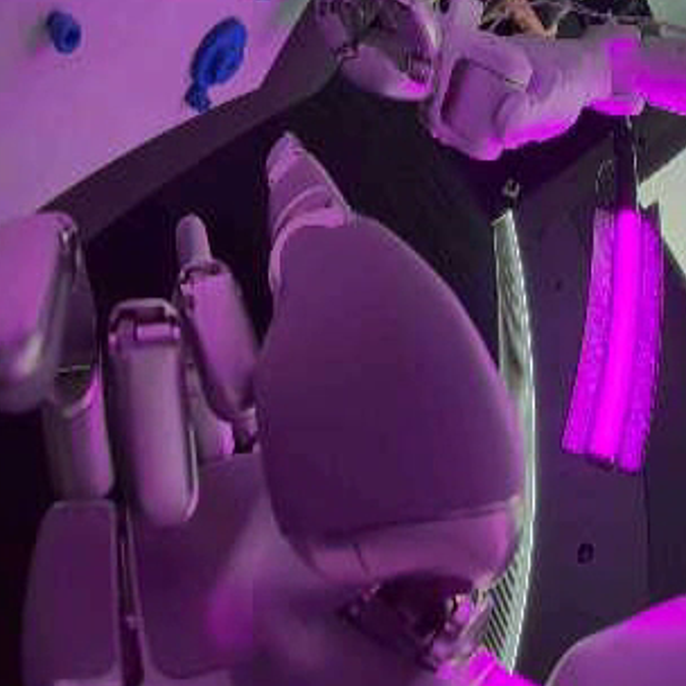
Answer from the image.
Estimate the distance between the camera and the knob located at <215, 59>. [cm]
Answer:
19.0 cm
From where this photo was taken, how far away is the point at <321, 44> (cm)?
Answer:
40.7 cm
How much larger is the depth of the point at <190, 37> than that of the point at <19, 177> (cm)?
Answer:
5.6 cm
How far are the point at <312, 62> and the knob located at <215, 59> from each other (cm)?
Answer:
35.1 cm
